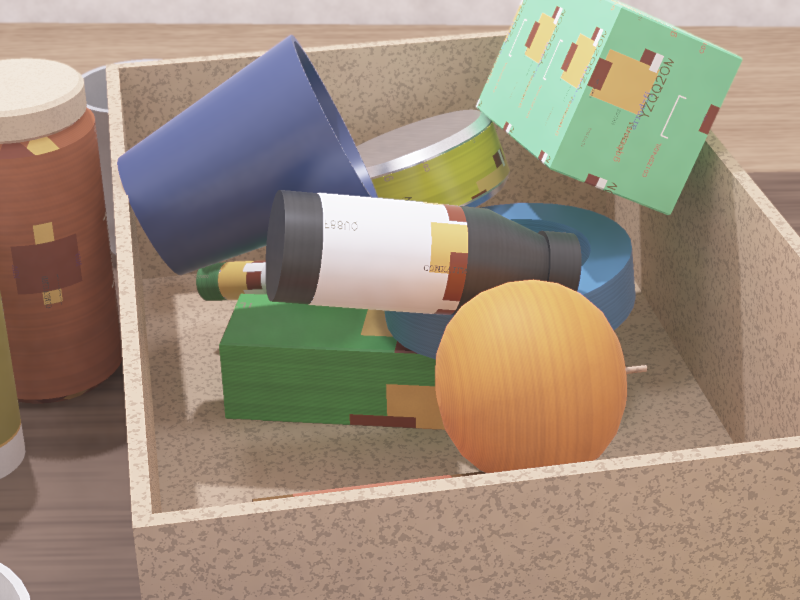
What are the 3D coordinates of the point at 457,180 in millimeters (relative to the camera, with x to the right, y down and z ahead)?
(26, -54, 775)

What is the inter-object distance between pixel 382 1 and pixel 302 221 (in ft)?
8.926

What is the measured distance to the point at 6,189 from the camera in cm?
73.0

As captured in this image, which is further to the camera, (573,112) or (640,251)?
(640,251)

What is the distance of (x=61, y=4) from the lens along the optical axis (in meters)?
3.373

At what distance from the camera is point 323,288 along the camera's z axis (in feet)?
2.159

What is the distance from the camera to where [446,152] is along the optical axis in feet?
2.529

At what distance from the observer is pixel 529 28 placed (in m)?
0.785

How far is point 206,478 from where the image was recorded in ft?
2.395

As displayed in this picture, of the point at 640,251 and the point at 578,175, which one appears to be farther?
the point at 640,251

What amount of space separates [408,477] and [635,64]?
0.648ft

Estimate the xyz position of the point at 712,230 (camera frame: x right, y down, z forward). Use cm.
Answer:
(13.6, -3.0, 74.2)

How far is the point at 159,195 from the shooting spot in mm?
701

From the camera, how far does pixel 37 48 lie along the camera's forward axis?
10.732ft

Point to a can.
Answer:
(438, 160)

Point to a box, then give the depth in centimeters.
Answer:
[608,95], 70.1 centimeters

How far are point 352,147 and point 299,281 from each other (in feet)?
0.405

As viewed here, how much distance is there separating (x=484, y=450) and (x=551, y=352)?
0.147 feet
